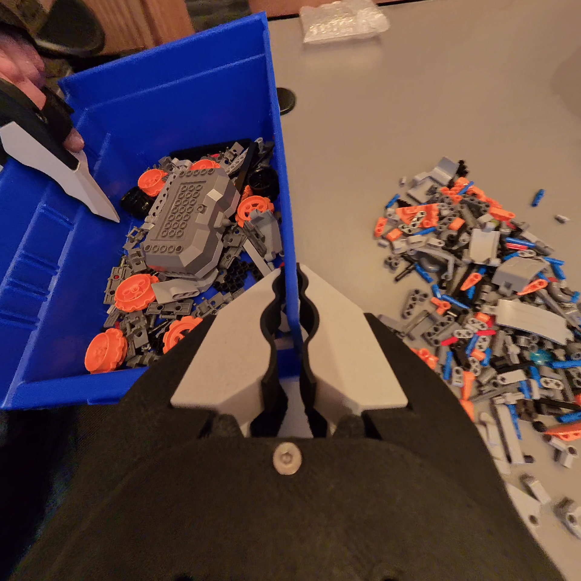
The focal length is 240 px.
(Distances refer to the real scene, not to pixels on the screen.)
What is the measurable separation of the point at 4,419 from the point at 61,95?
1.028ft

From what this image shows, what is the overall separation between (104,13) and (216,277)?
49.4cm

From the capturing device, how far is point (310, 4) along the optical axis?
1.474 feet

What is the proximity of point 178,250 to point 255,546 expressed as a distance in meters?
0.188

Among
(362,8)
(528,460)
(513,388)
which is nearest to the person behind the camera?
(528,460)

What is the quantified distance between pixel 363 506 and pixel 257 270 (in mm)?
196

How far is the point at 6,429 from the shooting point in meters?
0.232

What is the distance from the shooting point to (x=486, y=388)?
0.196 m

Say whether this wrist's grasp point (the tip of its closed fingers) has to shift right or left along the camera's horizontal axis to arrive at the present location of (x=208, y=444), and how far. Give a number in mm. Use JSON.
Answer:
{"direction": "left", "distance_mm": 18}

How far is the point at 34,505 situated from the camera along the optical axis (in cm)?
24.4

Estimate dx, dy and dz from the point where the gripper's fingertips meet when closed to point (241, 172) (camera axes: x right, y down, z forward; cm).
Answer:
(-5.1, -10.8, 10.2)

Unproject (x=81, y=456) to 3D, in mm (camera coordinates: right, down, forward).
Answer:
(-232, 184, 271)

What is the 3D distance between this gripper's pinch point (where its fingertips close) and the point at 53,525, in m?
0.130

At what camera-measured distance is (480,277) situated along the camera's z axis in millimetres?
229

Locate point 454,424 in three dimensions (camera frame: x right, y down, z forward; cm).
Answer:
(4.0, 3.3, 6.0)

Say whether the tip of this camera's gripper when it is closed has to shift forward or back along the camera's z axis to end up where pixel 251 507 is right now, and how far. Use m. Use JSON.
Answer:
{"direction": "back", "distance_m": 0.109}

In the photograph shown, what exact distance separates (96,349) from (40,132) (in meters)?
0.164

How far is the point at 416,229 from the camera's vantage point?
0.868 ft

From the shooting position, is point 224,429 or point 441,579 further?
point 224,429

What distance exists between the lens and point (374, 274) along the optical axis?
0.813 feet

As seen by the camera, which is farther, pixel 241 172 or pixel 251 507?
pixel 241 172

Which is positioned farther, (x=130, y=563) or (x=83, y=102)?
(x=83, y=102)

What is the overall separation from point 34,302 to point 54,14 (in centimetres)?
39.4

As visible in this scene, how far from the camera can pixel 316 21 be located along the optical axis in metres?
0.408

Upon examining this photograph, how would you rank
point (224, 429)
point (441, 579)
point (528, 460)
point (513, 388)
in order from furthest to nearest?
point (513, 388)
point (528, 460)
point (224, 429)
point (441, 579)

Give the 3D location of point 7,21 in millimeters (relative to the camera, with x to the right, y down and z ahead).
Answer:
(-201, -192, 173)

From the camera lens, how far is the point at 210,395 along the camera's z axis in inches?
2.56
